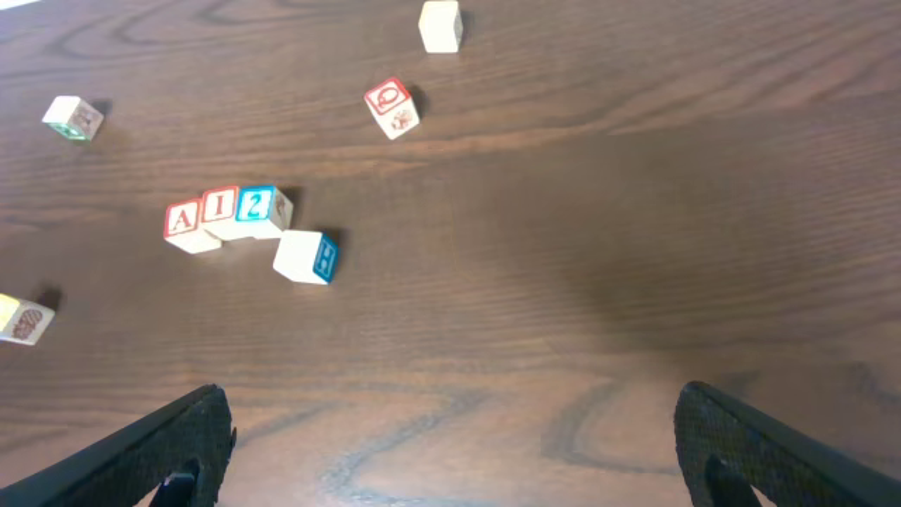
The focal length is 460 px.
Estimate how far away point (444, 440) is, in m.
0.28
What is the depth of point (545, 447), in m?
0.27
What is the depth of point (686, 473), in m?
0.09
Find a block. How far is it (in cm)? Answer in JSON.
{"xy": [304, 261], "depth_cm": 31.7}
